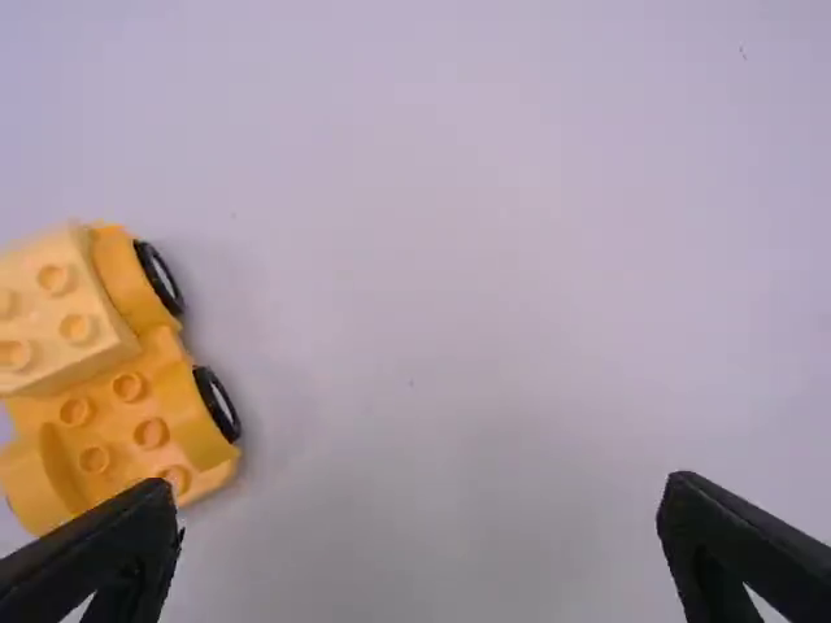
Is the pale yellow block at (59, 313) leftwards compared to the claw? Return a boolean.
True
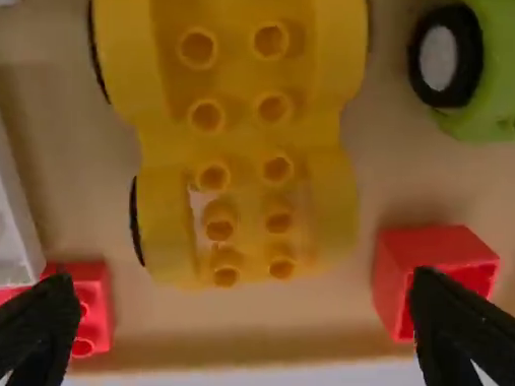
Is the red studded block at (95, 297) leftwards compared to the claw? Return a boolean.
True
